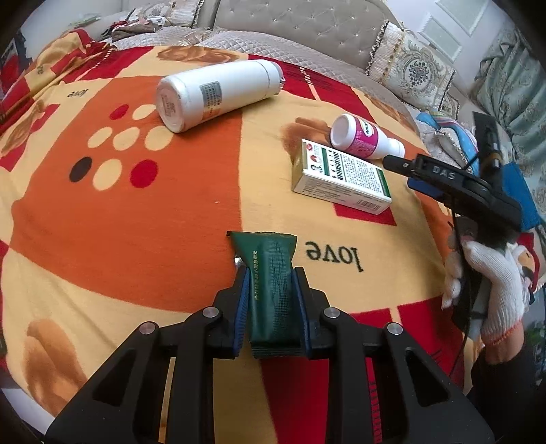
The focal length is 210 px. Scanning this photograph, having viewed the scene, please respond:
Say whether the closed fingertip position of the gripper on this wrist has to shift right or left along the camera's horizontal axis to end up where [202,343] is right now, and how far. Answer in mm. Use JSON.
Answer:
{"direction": "left", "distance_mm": 23}

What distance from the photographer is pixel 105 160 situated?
0.16 m

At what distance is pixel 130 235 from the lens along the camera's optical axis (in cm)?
13.5

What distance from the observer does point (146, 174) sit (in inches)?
6.43

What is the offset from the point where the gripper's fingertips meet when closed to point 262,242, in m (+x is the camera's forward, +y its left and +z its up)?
(0.002, 0.005, 0.023)

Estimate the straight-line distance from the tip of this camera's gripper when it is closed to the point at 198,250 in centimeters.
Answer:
5.6

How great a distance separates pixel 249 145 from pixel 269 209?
8.1 centimetres

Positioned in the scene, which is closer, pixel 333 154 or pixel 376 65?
pixel 333 154

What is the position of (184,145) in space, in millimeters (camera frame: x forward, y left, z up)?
(190, 87, 78)

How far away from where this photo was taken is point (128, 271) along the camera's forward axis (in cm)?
12.2

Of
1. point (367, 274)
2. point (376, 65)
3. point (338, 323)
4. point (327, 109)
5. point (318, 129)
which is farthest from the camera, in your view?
point (376, 65)

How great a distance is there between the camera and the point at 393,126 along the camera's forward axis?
0.38 metres

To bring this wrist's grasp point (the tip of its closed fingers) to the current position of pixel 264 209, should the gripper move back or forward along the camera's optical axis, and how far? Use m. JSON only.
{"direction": "forward", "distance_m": 0.048}

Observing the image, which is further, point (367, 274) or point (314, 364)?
point (367, 274)

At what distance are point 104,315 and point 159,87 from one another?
8.18 inches

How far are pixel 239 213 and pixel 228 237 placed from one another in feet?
0.08

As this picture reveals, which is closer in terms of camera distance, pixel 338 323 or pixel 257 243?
pixel 338 323

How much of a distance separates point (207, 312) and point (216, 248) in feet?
0.25

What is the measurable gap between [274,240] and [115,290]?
0.12 meters

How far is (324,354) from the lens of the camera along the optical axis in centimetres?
6.7

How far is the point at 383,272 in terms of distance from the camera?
0.18 metres

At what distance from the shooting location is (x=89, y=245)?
119 millimetres

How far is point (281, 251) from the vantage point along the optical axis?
0.13 metres

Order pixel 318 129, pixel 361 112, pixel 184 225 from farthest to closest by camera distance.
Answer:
1. pixel 361 112
2. pixel 318 129
3. pixel 184 225

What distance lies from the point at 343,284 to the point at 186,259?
0.13 metres

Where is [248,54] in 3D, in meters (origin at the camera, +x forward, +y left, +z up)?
(0.380, 0.051, 0.400)

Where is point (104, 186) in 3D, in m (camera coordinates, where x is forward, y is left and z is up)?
(0.145, 0.150, 0.033)
